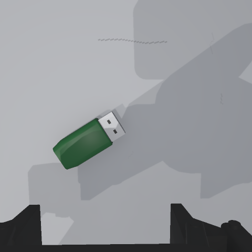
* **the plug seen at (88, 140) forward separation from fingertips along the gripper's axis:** 0.6 in
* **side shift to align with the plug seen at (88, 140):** left by 0.4 in
